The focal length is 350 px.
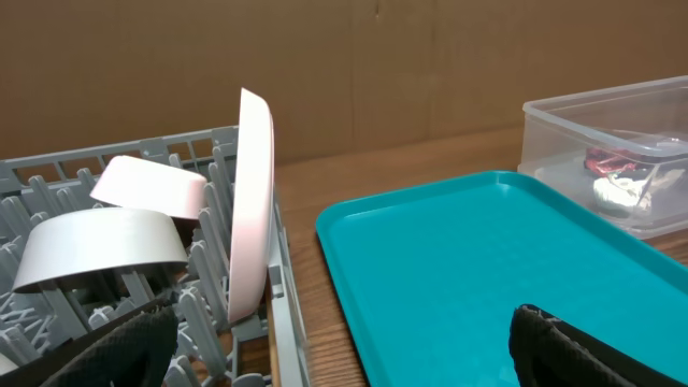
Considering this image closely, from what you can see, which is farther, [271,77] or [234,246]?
[271,77]

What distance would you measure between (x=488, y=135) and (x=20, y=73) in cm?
73.4

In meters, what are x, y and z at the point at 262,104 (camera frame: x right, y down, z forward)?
(-0.059, -0.065, 0.252)

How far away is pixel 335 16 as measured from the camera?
52.0 cm

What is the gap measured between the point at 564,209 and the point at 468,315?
21.3 centimetres

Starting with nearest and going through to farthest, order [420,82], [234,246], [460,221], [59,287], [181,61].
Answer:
[234,246] < [59,287] < [460,221] < [181,61] < [420,82]

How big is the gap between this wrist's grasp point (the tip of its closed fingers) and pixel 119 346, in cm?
5.1

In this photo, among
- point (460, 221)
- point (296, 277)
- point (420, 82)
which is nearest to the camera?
point (296, 277)

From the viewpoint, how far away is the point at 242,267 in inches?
8.46

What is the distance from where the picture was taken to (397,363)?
0.864 feet

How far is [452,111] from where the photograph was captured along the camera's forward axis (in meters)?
0.65

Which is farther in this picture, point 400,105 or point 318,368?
point 400,105

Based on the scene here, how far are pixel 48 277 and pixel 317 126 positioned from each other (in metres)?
0.44

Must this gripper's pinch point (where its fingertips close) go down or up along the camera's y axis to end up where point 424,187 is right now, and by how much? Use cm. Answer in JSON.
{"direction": "up", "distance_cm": 4.3}

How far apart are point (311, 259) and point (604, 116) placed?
476 millimetres

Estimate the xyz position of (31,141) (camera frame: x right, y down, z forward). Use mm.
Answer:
(-460, -78, 507)

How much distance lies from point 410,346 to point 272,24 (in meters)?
0.46

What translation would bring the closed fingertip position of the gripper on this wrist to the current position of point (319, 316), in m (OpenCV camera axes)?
(-0.022, 0.076, 0.218)

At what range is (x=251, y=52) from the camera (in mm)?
518

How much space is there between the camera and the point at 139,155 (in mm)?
473

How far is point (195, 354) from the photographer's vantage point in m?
0.27

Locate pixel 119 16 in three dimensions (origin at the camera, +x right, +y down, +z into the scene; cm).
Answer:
(-30.0, -23.7, 46.0)

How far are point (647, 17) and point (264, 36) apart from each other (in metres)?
0.71

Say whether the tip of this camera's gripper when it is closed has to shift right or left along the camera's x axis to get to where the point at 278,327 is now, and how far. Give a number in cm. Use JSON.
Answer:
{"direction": "left", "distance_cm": 3.3}

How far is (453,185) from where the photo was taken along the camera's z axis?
1.565ft

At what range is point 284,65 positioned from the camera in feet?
1.76

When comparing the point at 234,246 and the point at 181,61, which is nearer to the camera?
the point at 234,246
